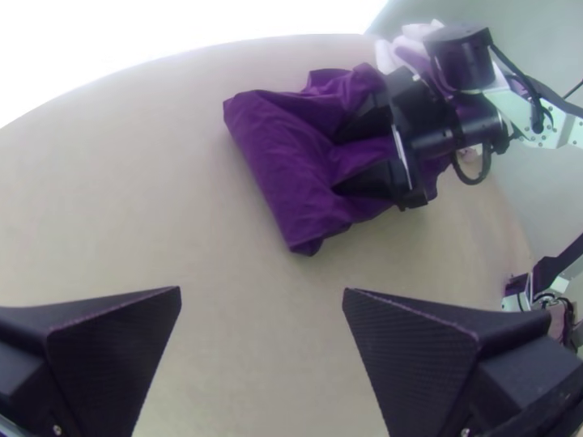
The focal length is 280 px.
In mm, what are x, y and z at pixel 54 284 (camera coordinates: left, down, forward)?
(205, 58, 174)

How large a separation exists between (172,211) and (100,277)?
9.2 cm

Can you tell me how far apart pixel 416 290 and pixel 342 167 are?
18.4 centimetres

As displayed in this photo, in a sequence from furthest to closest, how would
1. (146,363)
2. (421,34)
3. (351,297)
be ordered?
(421,34) → (351,297) → (146,363)

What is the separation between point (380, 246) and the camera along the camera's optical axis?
0.33 metres

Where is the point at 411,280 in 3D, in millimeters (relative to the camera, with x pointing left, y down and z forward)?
(-157, 79, 333)

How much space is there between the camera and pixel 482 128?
0.22 m

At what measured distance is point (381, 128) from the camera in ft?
1.06

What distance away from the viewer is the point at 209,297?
0.23 meters

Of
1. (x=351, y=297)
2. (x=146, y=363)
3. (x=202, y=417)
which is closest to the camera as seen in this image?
(x=146, y=363)

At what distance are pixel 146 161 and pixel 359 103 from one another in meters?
0.25

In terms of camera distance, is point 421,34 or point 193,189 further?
point 421,34

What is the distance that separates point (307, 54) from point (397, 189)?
0.32 meters

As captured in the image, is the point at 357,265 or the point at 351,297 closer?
the point at 351,297

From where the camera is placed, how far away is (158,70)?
29.9 cm

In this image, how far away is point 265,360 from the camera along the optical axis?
9.02 inches

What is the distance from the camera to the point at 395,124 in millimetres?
270

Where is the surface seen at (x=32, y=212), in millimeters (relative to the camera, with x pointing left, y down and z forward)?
(247, -8, 183)

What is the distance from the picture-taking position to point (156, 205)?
0.24 meters

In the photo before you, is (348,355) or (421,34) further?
(421,34)

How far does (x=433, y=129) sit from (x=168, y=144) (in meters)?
0.27

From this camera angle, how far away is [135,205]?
23.2 centimetres

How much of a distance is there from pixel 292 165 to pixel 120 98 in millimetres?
221
